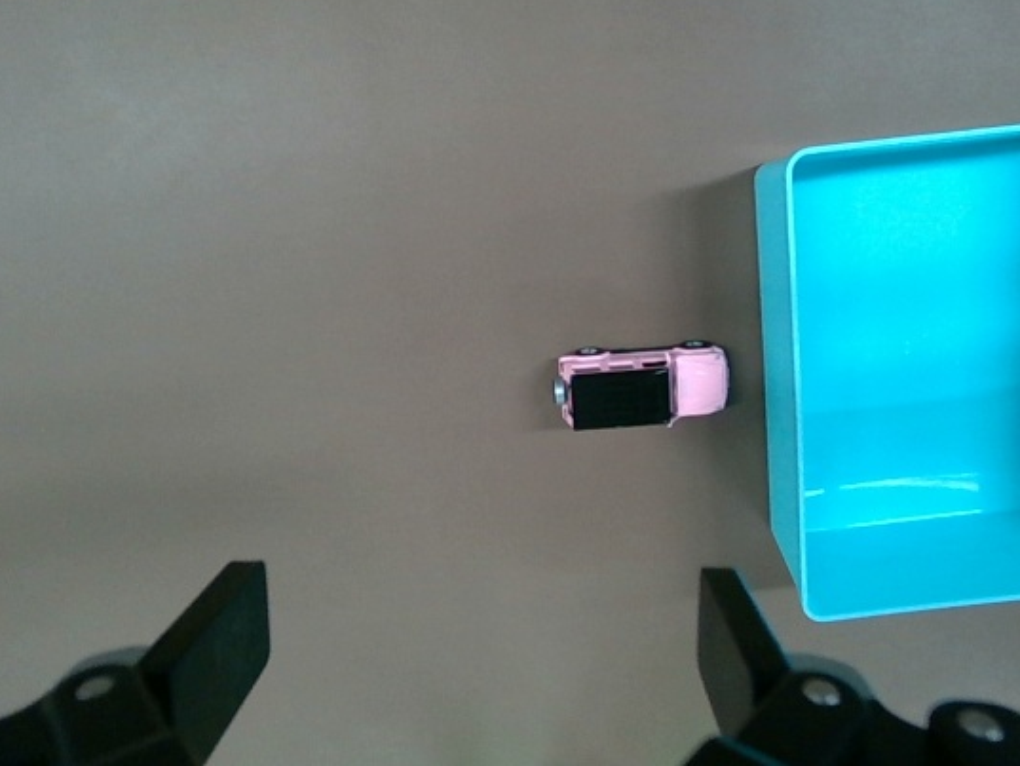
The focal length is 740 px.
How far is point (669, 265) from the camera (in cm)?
55.8
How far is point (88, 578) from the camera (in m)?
0.604
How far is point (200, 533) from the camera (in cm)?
59.6
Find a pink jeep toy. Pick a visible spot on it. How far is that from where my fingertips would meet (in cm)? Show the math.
Where the fingertips would meet: pixel (489, 580), depth: about 16.4 cm
Pink jeep toy: pixel (606, 386), depth: about 53.0 cm
Forward = object depth - fingertip depth = 53.0 - 16.4 = 36.6 cm
Right of the fingertips: about 6.0 cm
Down from the fingertips: about -0.7 cm
Straight-line distance = sqrt(forward^2 + right^2 + down^2) = sqrt(36.6^2 + 6.0^2 + (-0.7)^2) = 37.1 cm
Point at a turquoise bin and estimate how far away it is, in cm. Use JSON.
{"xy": [954, 272], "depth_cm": 55.9}
